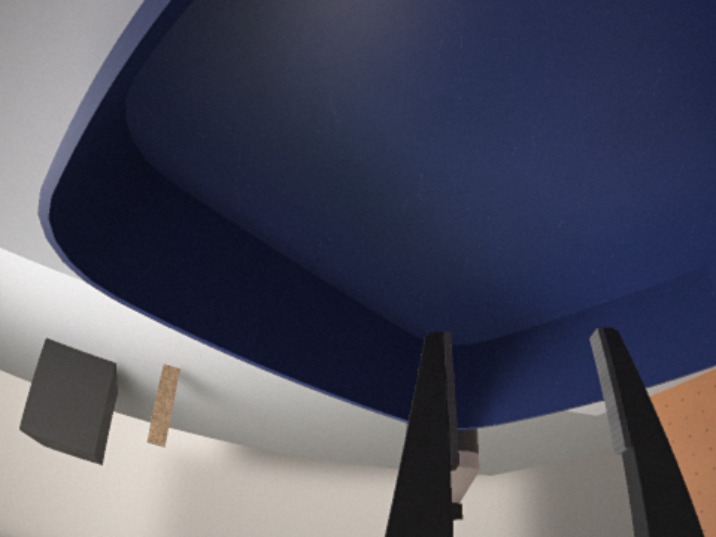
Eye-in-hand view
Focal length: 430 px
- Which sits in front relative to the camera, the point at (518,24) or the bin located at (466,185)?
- the point at (518,24)
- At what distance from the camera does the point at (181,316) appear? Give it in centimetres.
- approx. 17.1 centimetres
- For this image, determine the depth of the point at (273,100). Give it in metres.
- approx. 0.150 metres
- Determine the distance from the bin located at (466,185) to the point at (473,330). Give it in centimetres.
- approx. 14.0 centimetres
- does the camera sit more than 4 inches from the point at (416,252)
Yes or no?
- yes
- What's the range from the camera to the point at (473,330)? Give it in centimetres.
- approx. 29.0 centimetres
